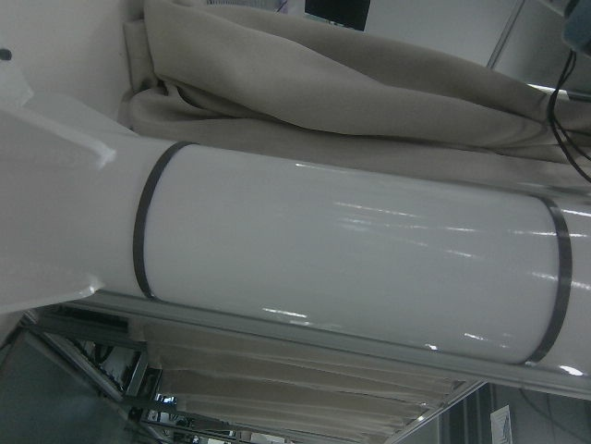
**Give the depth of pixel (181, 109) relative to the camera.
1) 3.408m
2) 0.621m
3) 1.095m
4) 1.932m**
2)

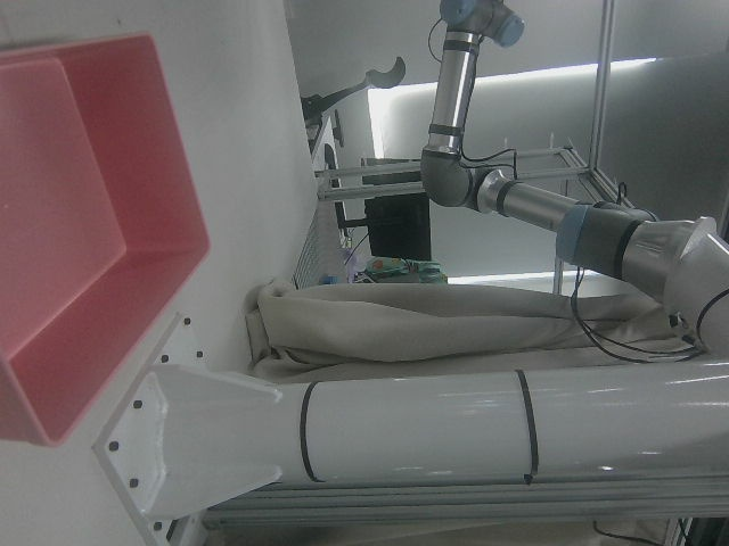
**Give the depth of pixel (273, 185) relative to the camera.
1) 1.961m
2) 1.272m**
2)

